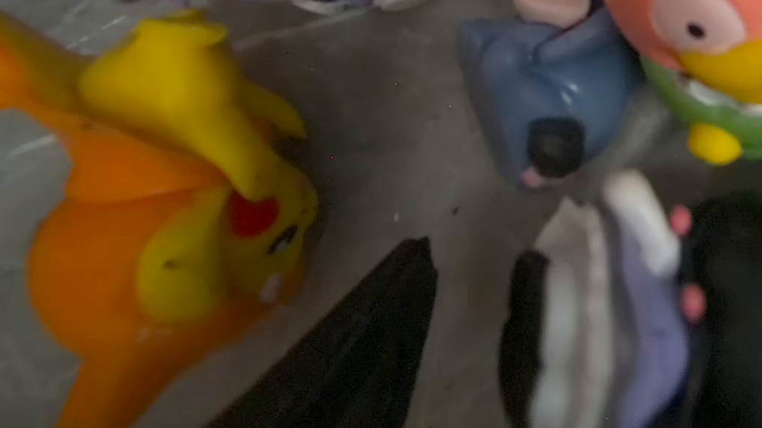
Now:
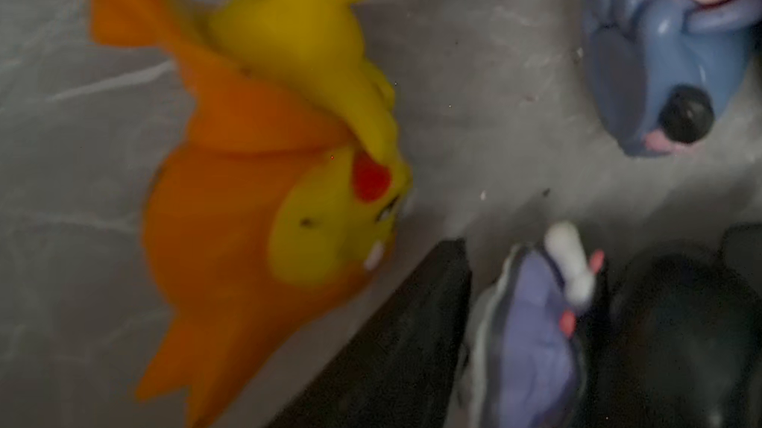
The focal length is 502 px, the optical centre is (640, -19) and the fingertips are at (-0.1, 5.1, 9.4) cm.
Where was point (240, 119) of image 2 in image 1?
[109, 171]
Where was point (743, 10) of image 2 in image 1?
[595, 28]
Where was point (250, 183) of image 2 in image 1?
[119, 231]
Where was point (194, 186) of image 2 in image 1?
[71, 238]
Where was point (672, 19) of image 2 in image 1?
[516, 52]
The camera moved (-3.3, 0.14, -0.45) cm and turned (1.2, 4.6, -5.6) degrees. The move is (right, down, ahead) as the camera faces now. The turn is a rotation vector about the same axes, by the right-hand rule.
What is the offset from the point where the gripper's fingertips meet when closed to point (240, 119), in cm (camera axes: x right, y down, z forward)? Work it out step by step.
Match in image 1: (109, 171)
Lens distortion: small
Without the rotation = (109, 171) rotated by (-1.2, -4.6, 5.6) degrees = (-8, 142)
Shift in x = -8 - 240 = -248 px
Pixels from centre = -8 - 640 = -648 px
Depth = (focal length * move right - pixels from centre * move ahead) / shift = (502 * (-3.3) - (-648) * (-0.45)) / (-248) = (-1656.6 - 291.6) / (-248) = -1948.2 / (-248) = 7.9 cm
Right of the camera ≈ -6.2 cm
Down from the camera ≈ 2.0 cm
Offset = (right, down, depth) - fingertips = (-6.2, 2.0, 7.9) - (-0.1, 5.1, 9.4) = (-6.1, -3.1, -1.5) cm
Between the fingers? no
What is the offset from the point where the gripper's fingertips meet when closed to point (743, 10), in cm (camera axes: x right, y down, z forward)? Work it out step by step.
Match in image 1: (595, 28)
Lens distortion: small
Without the rotation = (595, 28) rotated by (-1.2, -4.6, 5.6) degrees = (549, 33)
Shift in x = 549 - 743 = -194 px
Pixels from centre = 549 - 640 = -91 px
Depth = (focal length * move right - pixels from centre * move ahead) / shift = (502 * (-3.3) - (-91) * (-0.45)) / (-194) = (-1656.6 - 40.95) / (-194) = -1697.55 / (-194) = 8.8 cm
Right of the camera = (x - centre x) * depth / focal length = (743 - 640) * 8.8 / 502 = 1.8 cm
Down from the camera = (y - centre y) * depth / focal length = (10 - (-19)) * 8.8 / 502 = 0.5 cm
Offset = (right, down, depth) - fingertips = (1.8, 0.5, 8.8) - (-0.1, 5.1, 9.4) = (1.9, -4.6, -0.6) cm
Between the fingers? no
